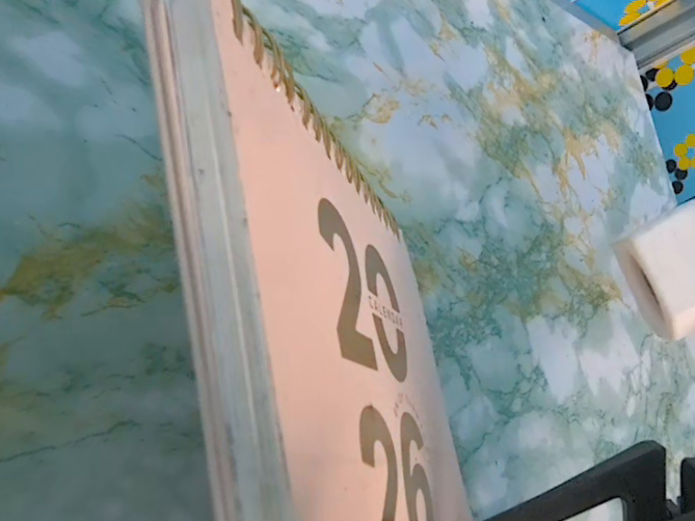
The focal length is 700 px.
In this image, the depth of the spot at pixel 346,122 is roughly 277 mm.
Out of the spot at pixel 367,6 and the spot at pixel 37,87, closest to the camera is the spot at pixel 37,87.
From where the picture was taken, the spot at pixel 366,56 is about 303 mm away.
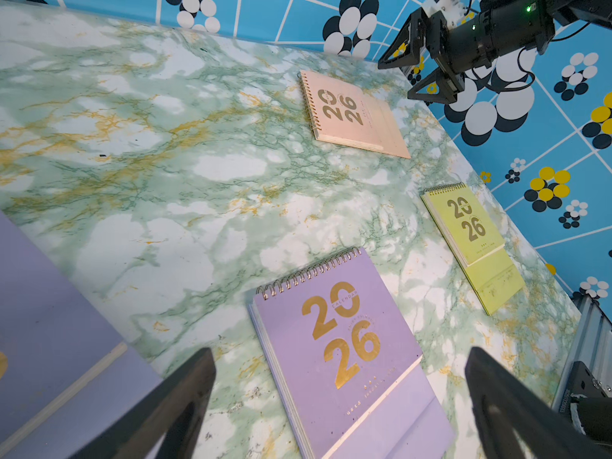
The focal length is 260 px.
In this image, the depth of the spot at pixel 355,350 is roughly 265 mm.
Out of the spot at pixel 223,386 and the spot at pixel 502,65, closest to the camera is the spot at pixel 223,386.
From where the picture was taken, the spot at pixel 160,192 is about 282 mm away.
